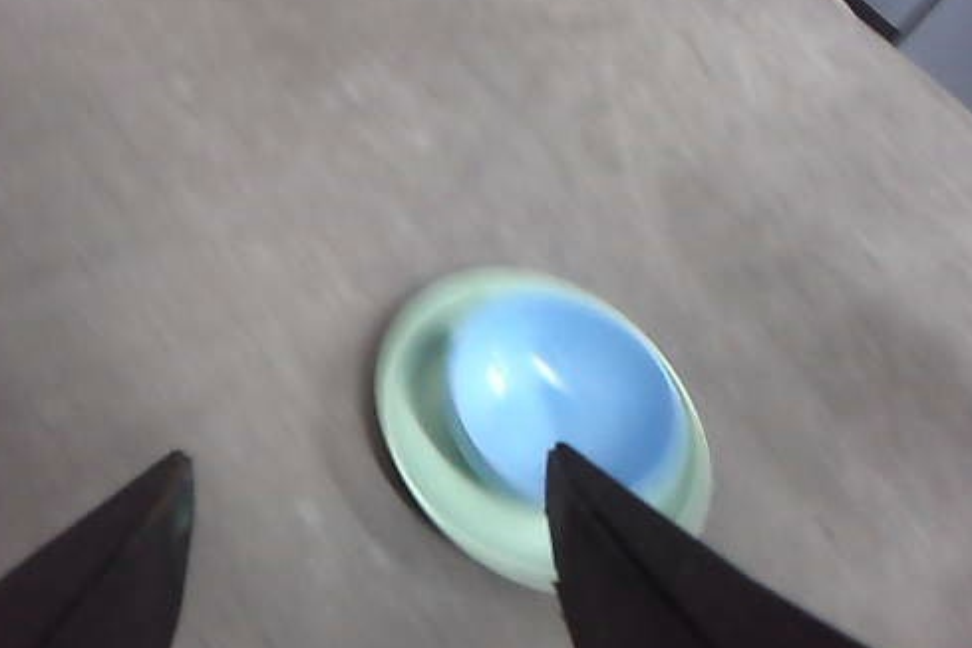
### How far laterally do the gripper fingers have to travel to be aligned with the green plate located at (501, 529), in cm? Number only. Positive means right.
7.1

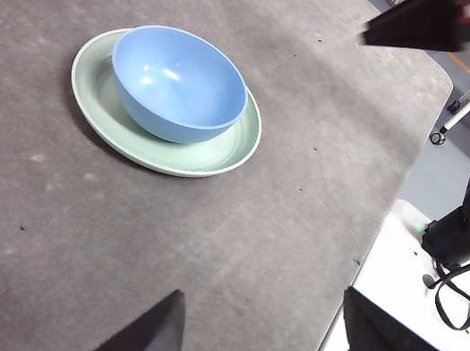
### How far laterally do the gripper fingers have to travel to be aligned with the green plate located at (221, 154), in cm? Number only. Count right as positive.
-5.0

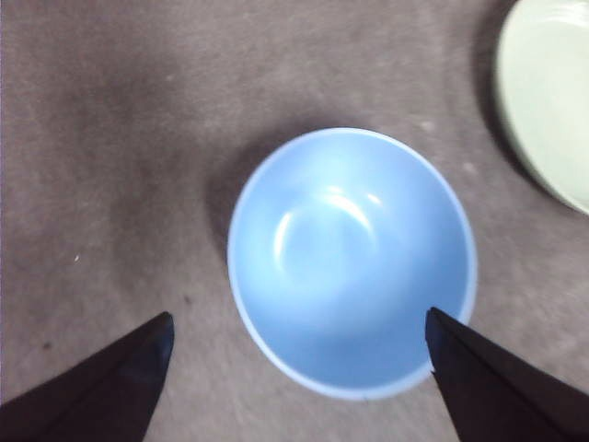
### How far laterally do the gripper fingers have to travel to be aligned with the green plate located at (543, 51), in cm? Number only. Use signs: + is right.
19.7

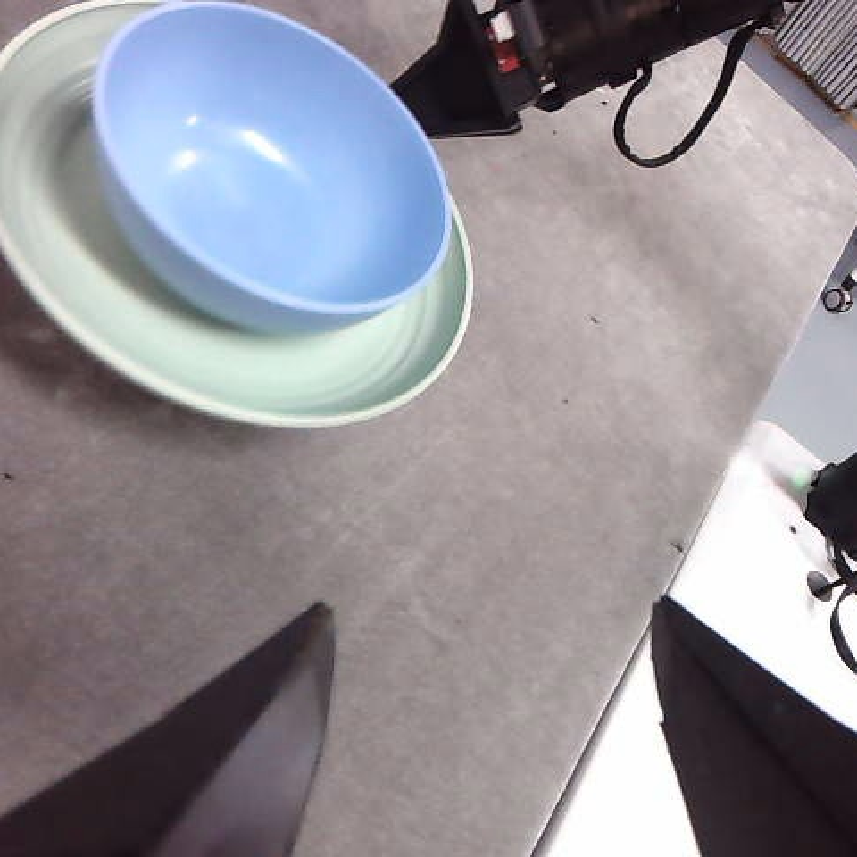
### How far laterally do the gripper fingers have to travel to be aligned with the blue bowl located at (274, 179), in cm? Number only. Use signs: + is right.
-10.3

